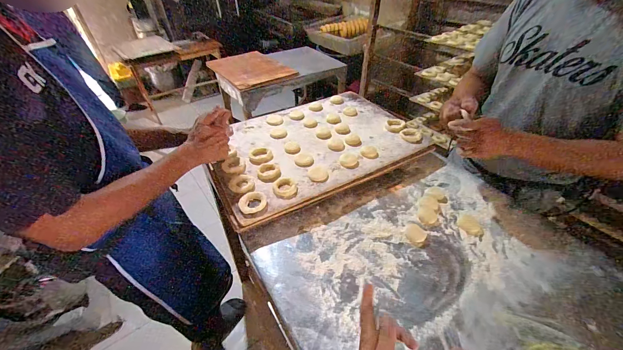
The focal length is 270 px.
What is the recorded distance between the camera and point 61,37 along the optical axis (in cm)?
180.6

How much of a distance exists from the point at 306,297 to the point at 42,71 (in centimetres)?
54.7

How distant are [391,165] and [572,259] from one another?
399 millimetres

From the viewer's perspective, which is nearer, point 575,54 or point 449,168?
point 575,54

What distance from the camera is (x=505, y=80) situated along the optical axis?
2.209 feet

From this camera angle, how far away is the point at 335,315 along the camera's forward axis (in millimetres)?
463

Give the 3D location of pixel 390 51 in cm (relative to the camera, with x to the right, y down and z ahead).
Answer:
(51.6, -80.9, 173.8)

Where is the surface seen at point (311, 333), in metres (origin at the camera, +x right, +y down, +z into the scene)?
(0.000, 0.262, 0.440)

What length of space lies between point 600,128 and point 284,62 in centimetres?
163.6

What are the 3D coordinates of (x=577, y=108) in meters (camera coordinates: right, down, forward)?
(0.573, -0.145, 0.574)

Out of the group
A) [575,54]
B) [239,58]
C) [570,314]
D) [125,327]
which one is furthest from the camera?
[239,58]

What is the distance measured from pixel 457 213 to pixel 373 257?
250 mm

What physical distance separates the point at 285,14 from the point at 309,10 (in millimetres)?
243

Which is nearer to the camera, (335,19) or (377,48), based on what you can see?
(377,48)

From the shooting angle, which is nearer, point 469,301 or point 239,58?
point 469,301

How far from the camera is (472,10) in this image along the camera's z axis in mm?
1586

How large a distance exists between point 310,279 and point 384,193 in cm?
29.8

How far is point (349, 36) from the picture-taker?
80.23 inches

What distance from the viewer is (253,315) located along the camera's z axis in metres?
1.219

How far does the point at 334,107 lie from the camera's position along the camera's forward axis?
904 millimetres

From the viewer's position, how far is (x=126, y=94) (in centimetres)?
233.3

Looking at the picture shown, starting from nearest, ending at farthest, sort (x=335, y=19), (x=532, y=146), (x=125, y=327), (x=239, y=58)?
1. (x=532, y=146)
2. (x=125, y=327)
3. (x=239, y=58)
4. (x=335, y=19)

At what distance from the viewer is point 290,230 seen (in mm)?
601
